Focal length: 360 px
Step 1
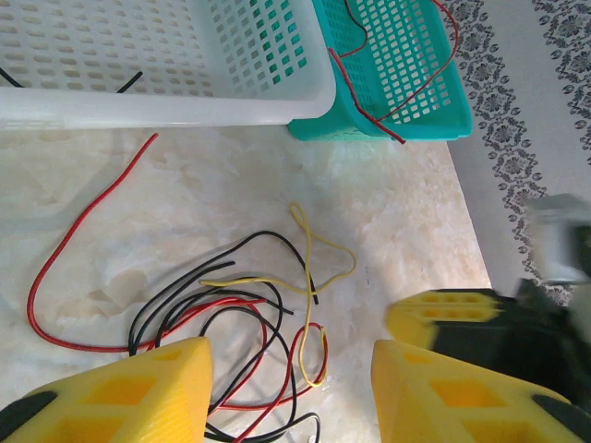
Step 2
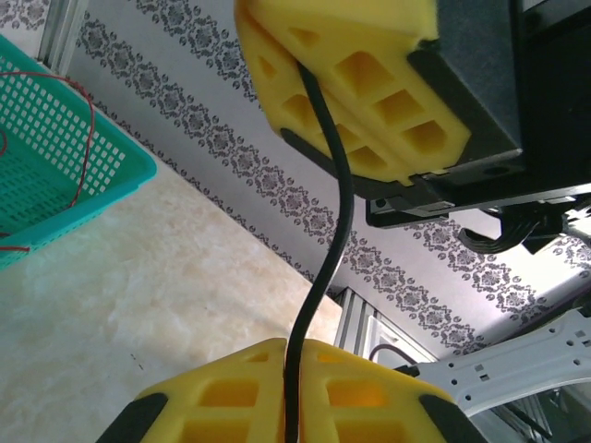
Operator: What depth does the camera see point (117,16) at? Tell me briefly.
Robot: That's 64.0 cm.
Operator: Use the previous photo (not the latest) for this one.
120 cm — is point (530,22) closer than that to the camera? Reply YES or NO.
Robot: YES
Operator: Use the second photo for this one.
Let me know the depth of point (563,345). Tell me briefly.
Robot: Maybe 36.4 cm.
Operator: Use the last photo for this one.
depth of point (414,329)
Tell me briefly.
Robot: I'd estimate 73.7 cm.
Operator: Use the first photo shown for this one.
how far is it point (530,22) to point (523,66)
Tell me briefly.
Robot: About 6.8 cm.
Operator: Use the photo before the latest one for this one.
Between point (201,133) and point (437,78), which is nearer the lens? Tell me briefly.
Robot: Closer: point (201,133)
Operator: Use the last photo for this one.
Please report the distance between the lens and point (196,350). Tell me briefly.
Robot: It's about 44.1 cm away.
